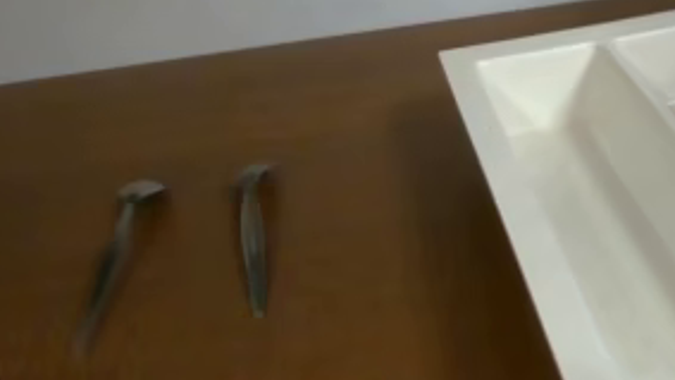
Q: What is the distance between the camera and the point at (332, 319) in mm?
A: 358 millimetres
Q: What is the distance between the camera and the point at (268, 154) in mm?
A: 490 millimetres
Q: What is the distance between the camera and the point at (344, 297) in mm?
A: 368 millimetres
Q: What is the distance between the camera and the point at (335, 10) in mm?
A: 619 millimetres
Q: What is the distance between the camera and the point at (669, 87) in mm?
A: 447 millimetres
Q: What is the distance between the camera and the point at (323, 46) in mm?
A: 616 millimetres
Q: How far is the point at (447, 149) from where the picture was taken in mm?
A: 459 millimetres
